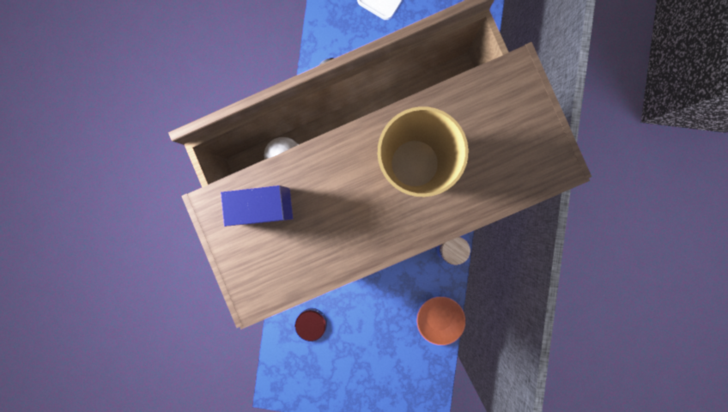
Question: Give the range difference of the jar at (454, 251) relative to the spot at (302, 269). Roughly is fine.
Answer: Compared with the spot at (302, 269), the jar at (454, 251) is farther from the lens by 556 millimeters.

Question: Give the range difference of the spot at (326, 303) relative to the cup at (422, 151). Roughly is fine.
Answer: Compared with the cup at (422, 151), the spot at (326, 303) is farther from the lens by 677 millimeters.

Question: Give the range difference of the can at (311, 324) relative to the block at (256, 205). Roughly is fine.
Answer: Compared with the block at (256, 205), the can at (311, 324) is farther from the lens by 682 millimeters.

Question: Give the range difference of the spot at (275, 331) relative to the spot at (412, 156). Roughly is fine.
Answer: Compared with the spot at (412, 156), the spot at (275, 331) is farther from the lens by 682 millimeters.

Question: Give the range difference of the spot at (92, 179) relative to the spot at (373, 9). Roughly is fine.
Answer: Compared with the spot at (373, 9), the spot at (92, 179) is farther from the lens by 914 millimeters.

